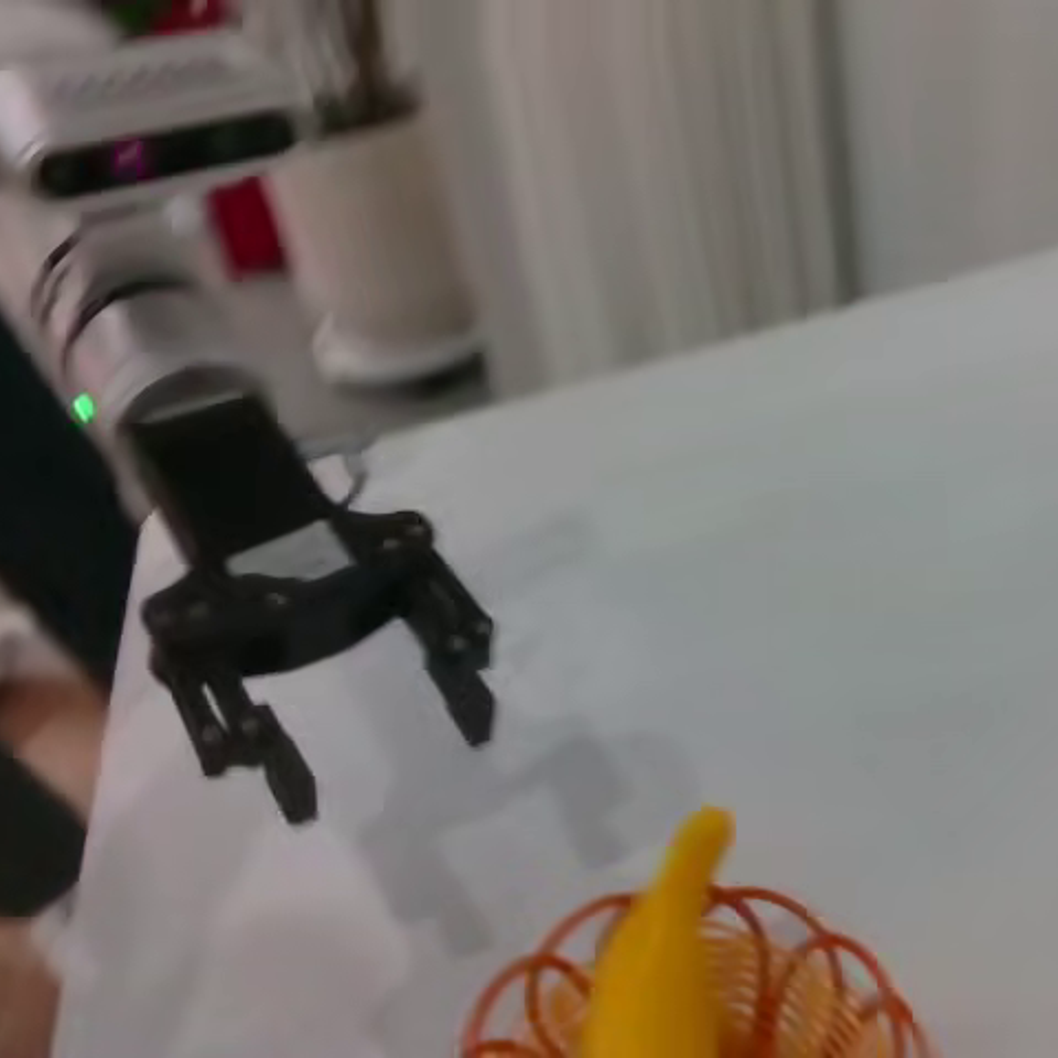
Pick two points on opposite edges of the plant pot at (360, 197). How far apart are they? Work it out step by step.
Actual span ≈ 46.0 cm
Edge pixels: (342, 135), (409, 379)
Span in pixels = √((409 - 342)² + (379 - 135)²) = 253 px
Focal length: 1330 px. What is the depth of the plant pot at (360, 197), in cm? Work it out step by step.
Depth = focal length · actual span / span in pixels = 1330 · 46.0 / 253 = 241.8 cm
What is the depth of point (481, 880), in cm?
47.0
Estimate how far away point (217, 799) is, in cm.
53.3
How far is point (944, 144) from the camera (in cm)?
133.7
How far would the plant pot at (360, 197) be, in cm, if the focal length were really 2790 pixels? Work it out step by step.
Depth = focal length · actual span / span in pixels = 2790 · 46.0 / 253 = 507.3 cm
